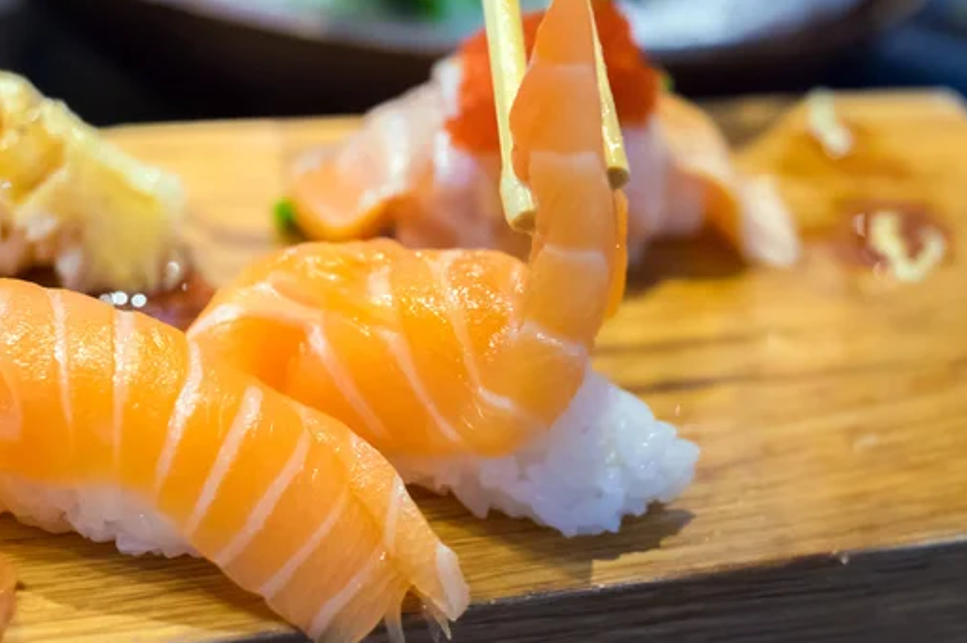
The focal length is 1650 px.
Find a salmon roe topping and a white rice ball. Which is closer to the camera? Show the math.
Salmon roe topping: at (615, 57), depth ≈ 26.2 cm
White rice ball: at (574, 466), depth ≈ 22.2 cm
Comparison: 22.2 < 26.2
Answer: white rice ball
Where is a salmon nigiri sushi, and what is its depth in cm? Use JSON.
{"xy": [479, 328], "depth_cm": 22.0}
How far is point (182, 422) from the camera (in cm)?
20.7
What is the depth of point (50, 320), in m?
0.212
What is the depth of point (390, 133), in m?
0.279
